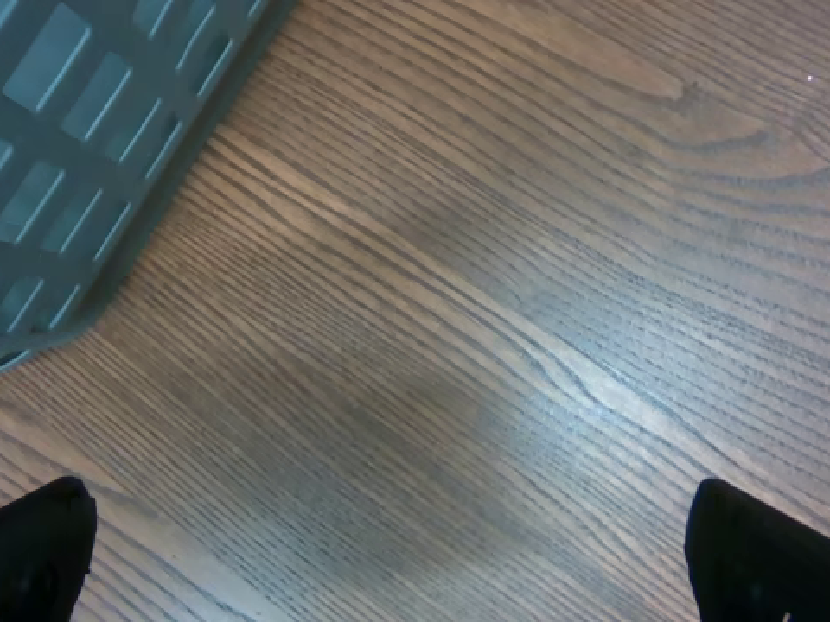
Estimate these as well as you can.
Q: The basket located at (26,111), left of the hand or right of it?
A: Left
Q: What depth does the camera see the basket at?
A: 14.0 centimeters
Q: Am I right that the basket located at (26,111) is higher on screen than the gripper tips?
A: Yes
